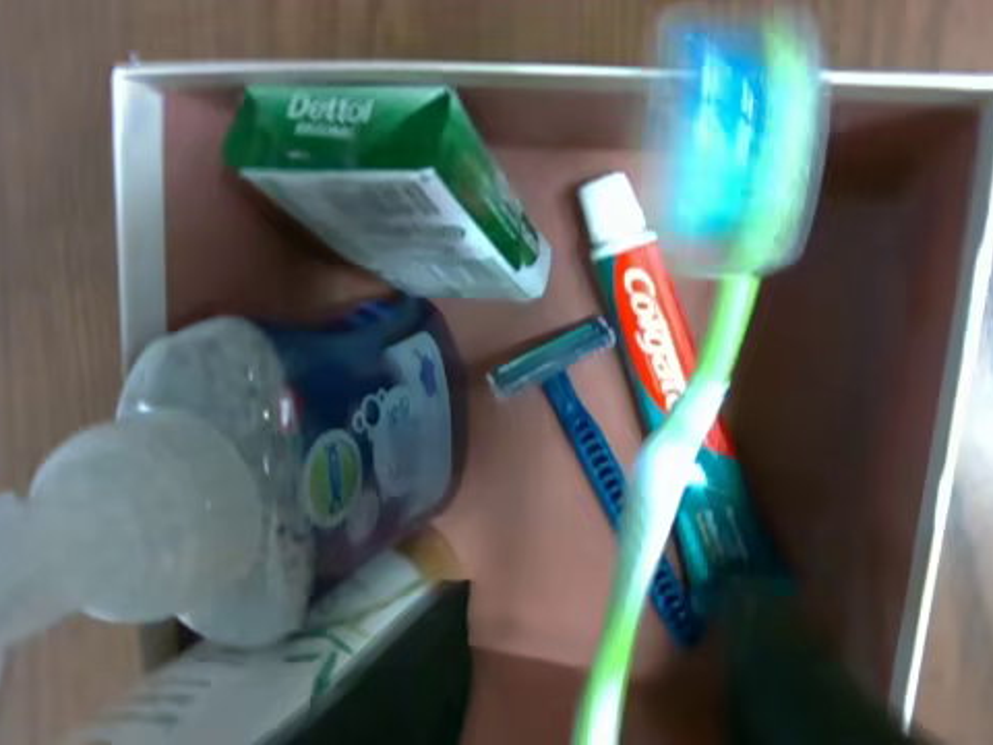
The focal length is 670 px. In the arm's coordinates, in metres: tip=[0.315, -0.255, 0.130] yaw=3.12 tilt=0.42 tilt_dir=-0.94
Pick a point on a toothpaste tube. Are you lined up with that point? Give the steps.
Toothpaste tube: pixel (720, 537)
Spot straight below the gripper: (682, 424)
Error right in the picture ≈ 0.015 m
Error up in the picture ≈ -0.034 m
Picture right, in the arm's axes = (cos(yaw), sin(yaw)) = (cos(3.12), sin(3.12)) = (-1.000, 0.022)
Picture up, in the arm's axes = (-sin(yaw), cos(yaw)) = (-0.022, -1.000)
Move = error right · picture right + error up · picture up = 0.015 · (-1.000, 0.022) + (-0.034) · (-0.022, -1.000) = (-0.014, 0.034) m
Goal = tip + move = (0.315, -0.255) + (-0.014, 0.034) = (0.301, -0.221) m
Distance to move = √((-0.014)² + 0.034²) = 0.037 m
Lined up (within 0.02 m)? 0.037 ≥ 0.02, so no
